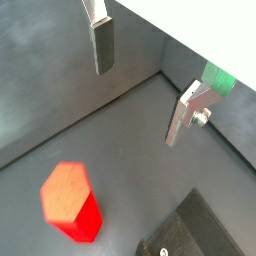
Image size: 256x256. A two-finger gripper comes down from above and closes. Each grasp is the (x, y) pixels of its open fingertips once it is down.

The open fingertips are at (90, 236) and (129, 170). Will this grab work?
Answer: No

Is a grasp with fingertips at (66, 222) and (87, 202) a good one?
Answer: No

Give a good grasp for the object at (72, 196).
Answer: [[46, 235], [96, 175]]

